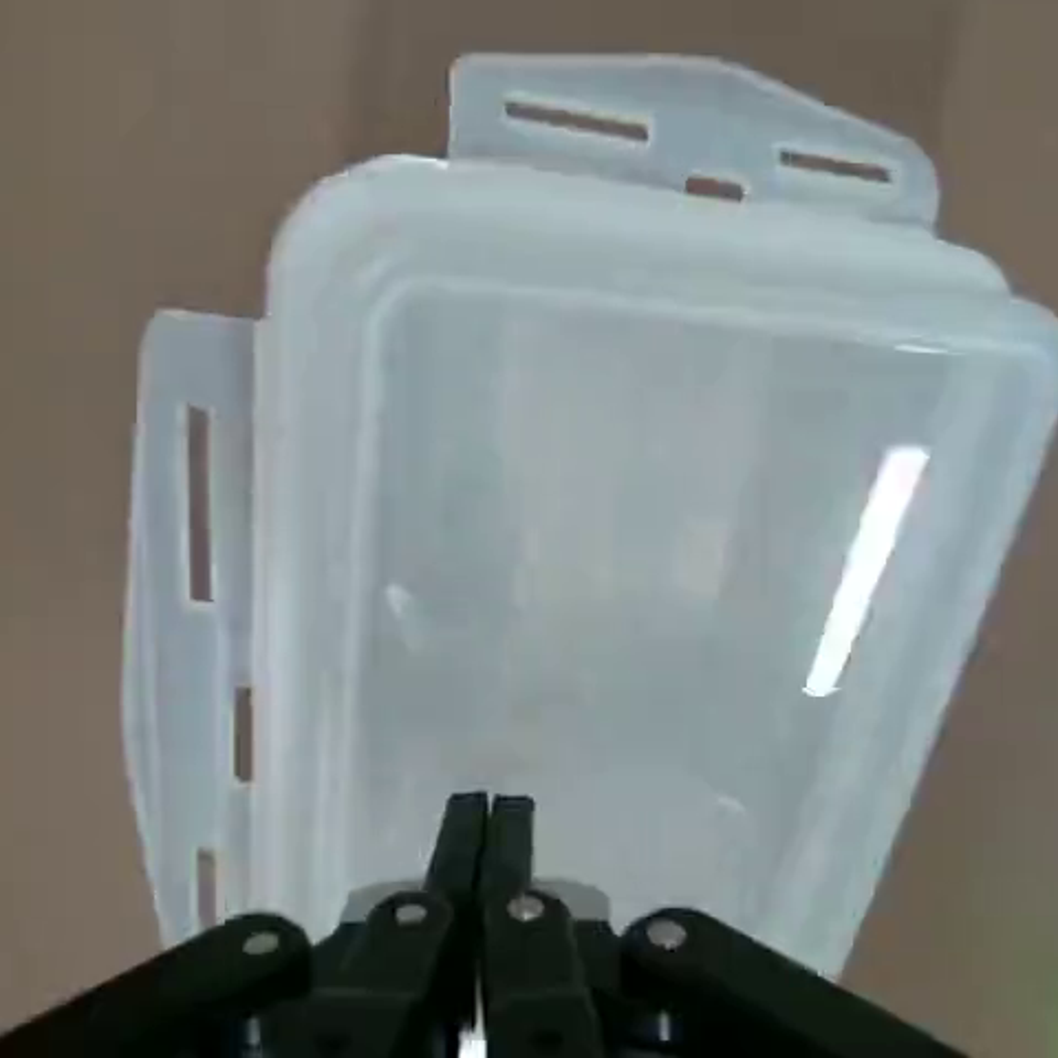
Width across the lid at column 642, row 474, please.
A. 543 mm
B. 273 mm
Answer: B
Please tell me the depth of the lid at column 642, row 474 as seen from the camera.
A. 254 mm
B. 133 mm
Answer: A
